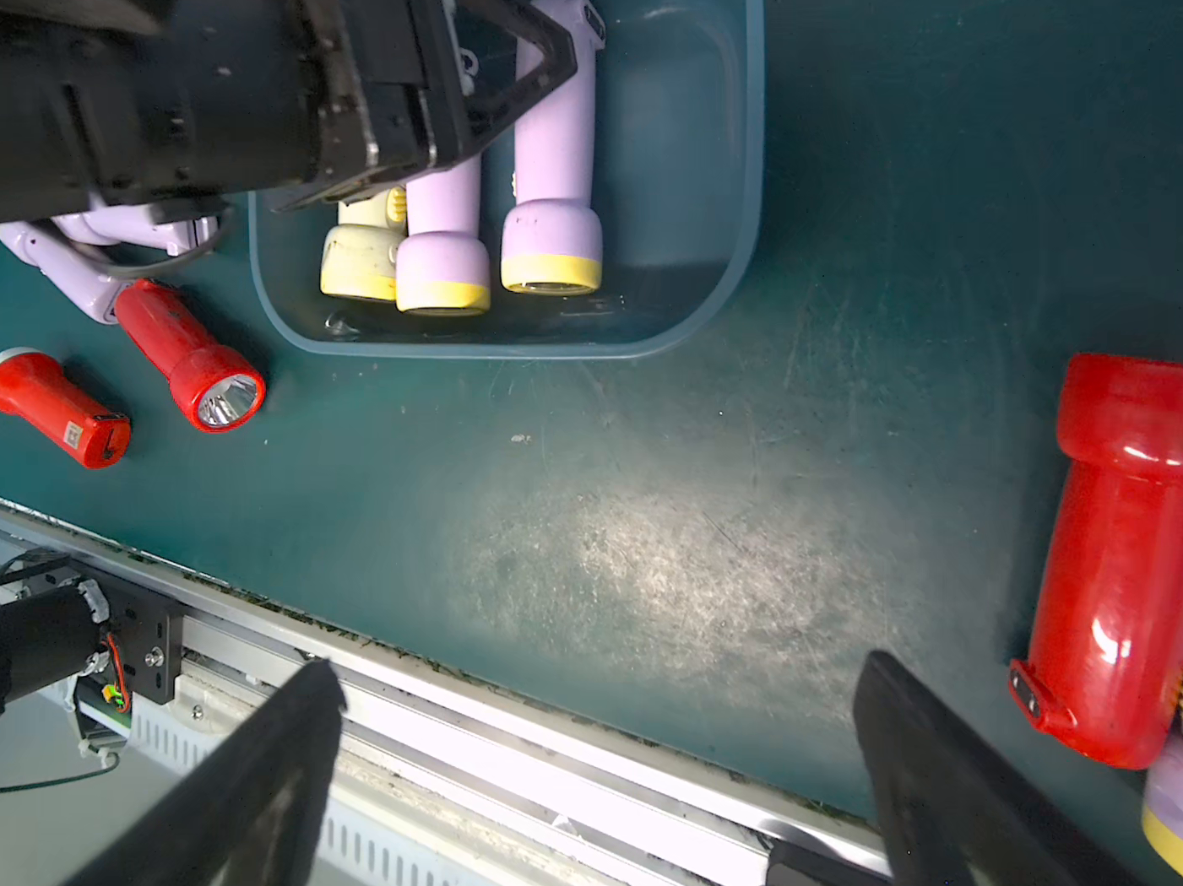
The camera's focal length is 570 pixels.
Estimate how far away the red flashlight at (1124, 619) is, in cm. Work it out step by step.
Physical span: about 11.6 cm
Edges: (1099, 761), (1171, 364)
Apparent span = sqrt((1171 - 1099)^2 + (761 - 364)^2) = 403 px
Depth = focal length * physical span / apparent span = 570 * 11.6 / 403 = 16.4 cm
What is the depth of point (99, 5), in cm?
12.5
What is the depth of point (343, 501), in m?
0.35
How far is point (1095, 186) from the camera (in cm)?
20.4
